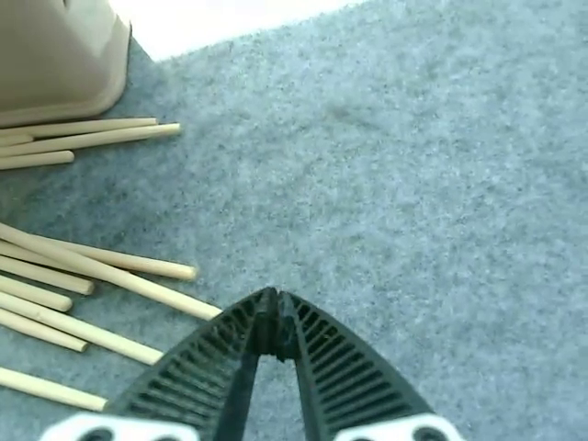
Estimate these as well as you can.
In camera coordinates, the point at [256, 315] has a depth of 11 centimeters.
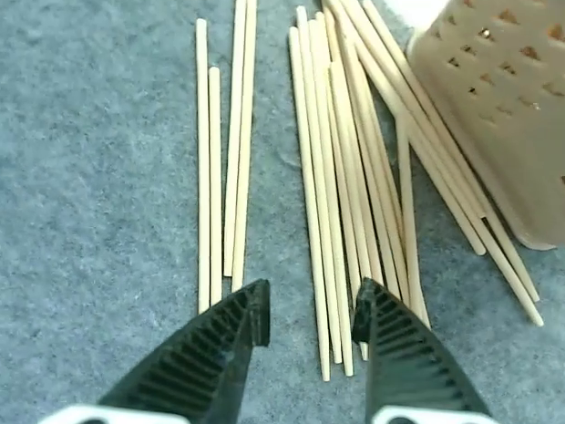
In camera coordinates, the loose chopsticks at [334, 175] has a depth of 23 centimeters.
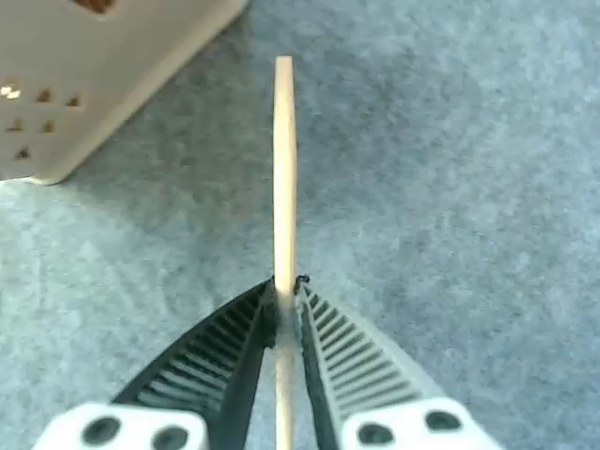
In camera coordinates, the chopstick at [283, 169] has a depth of 12 centimeters.
